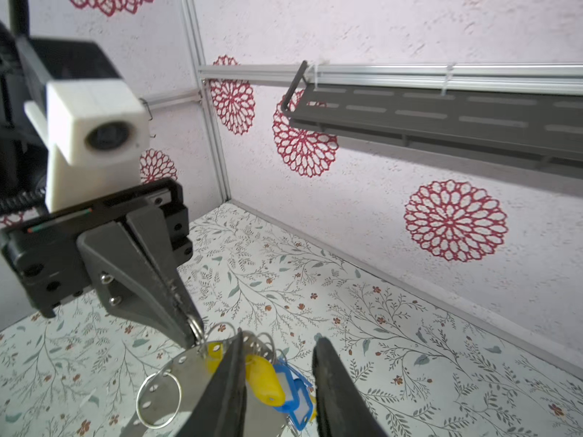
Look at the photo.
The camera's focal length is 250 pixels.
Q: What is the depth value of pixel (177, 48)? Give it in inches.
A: 27 inches.
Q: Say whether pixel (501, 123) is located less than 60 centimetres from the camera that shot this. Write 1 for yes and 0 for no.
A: 1
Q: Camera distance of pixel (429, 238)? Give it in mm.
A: 539 millimetres.
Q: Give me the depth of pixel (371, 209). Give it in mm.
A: 598 millimetres.
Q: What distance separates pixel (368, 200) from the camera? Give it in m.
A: 0.59 metres.
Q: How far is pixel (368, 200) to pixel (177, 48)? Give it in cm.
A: 67 centimetres.
